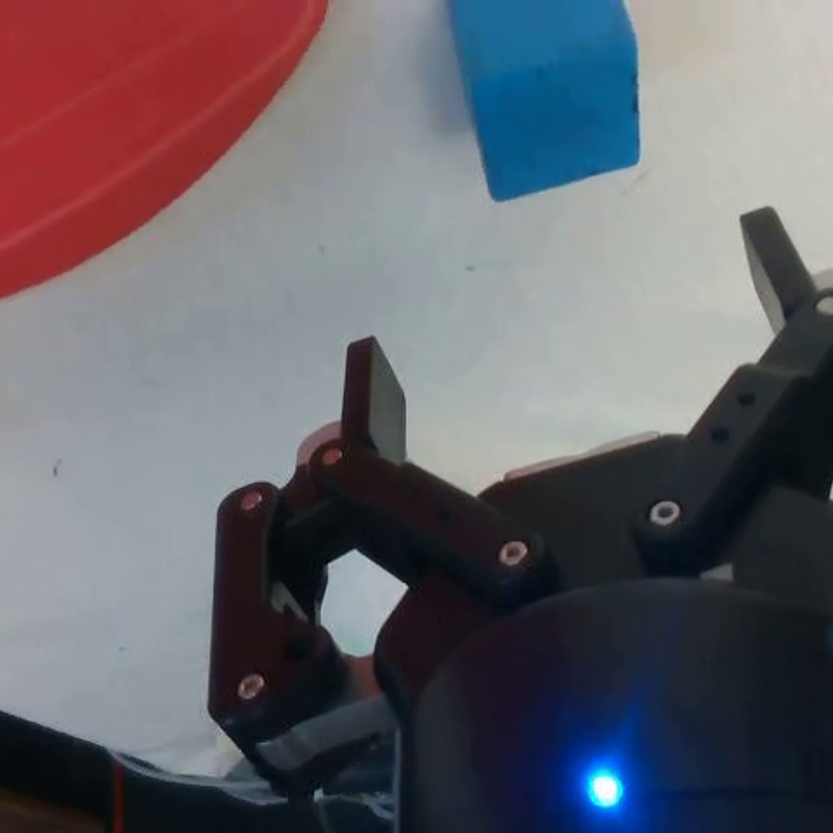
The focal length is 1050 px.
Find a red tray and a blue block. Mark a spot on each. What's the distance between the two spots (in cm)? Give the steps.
Red tray: at (28, 129), depth ≈ 34.4 cm
Blue block: at (549, 65), depth ≈ 30.1 cm
Offset in the image plane ≈ 16.3 cm
Depth offset = 34.4 - 30.1 = 4.3 cm
Total distance = sqrt(offset in the image plane^2 + depth offset^2) = sqrt(16.3^2 + 4.3^2) = 16.9 cm
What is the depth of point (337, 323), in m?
0.453
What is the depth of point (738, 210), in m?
0.432
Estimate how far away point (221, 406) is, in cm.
48.9
